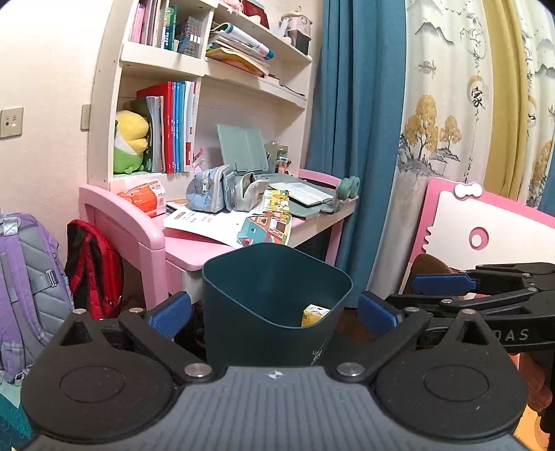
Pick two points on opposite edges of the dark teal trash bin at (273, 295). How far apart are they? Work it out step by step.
Real span ≈ 23.4 cm
Edges: (203, 305), (345, 304)
Span in the image = √((345 - 203)² + (305 - 304)²) = 142 px
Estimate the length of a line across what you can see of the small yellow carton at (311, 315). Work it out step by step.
Real span ≈ 5.3 cm
Edges: (301, 324), (321, 307)
Span in the image = √((321 - 301)² + (324 - 307)²) = 26 px
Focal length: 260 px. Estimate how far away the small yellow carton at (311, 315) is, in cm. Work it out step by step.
Distance from the camera = focal length · real span / span in the image = 260 · 5.3 / 26 = 53.0 cm
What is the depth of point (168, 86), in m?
0.623
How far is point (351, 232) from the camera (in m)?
1.461
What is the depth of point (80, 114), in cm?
59.8
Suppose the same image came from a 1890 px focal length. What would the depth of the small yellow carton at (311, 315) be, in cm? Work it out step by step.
Distance from the camera = focal length · real span / span in the image = 1890 · 5.3 / 26 = 385.3 cm
